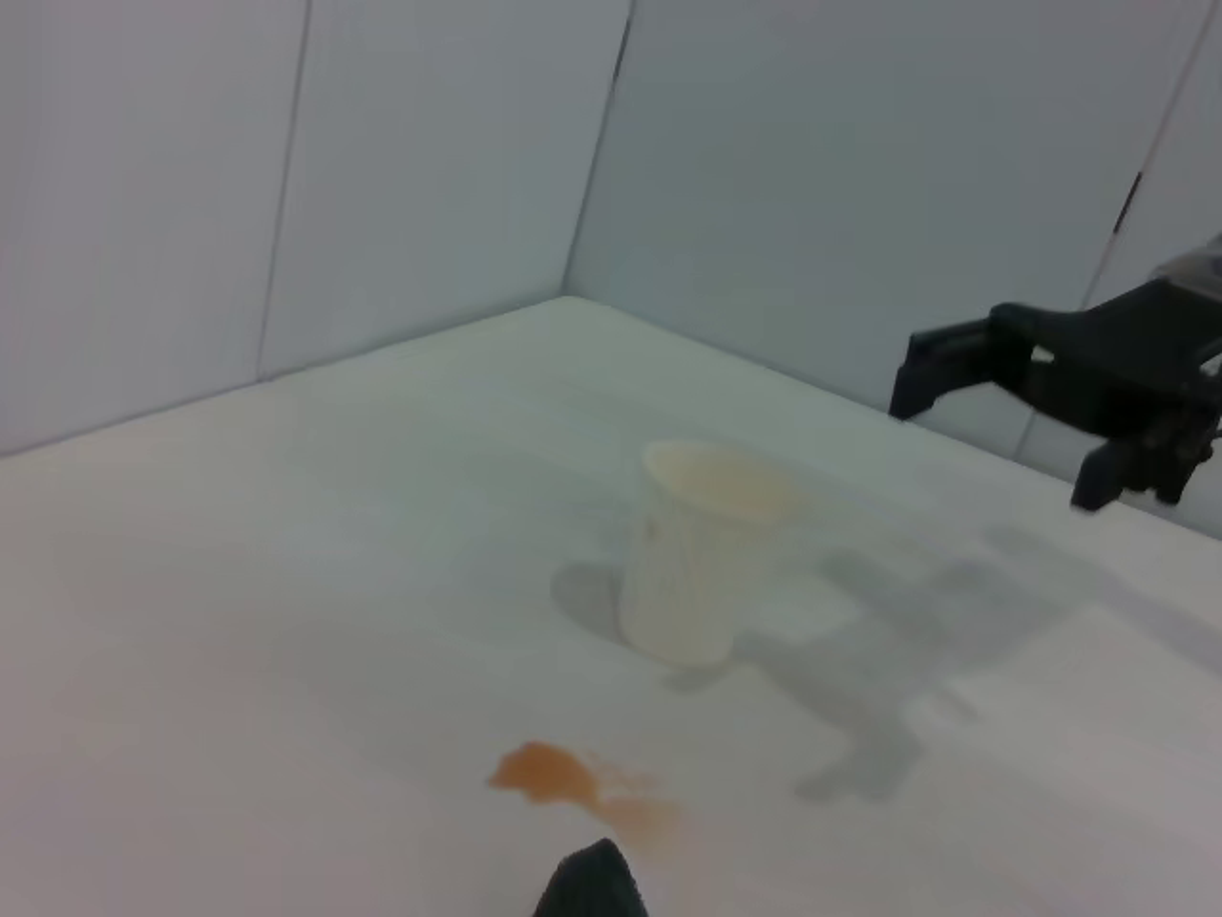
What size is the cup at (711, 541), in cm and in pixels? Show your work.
True span: about 9.9 cm
Opposite edges: (691, 666), (727, 447)
Span in the image = sqrt((727 - 691)^2 + (666 - 447)^2) = 222 px
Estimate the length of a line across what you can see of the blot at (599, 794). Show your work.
True span: about 6.4 cm
Opposite edges: (510, 755), (674, 827)
Span in the image = sqrt((674 - 510)^2 + (827 - 755)^2) = 179 px
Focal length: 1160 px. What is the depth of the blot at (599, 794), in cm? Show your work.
Depth = focal length * true span / span in the image = 1160 * 6.4 / 179 = 41.5 cm
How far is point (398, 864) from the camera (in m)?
0.361
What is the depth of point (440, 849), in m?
0.372
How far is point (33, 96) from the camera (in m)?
0.454
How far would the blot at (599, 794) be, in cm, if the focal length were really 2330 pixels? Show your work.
Depth = focal length * true span / span in the image = 2330 * 6.4 / 179 = 83.3 cm
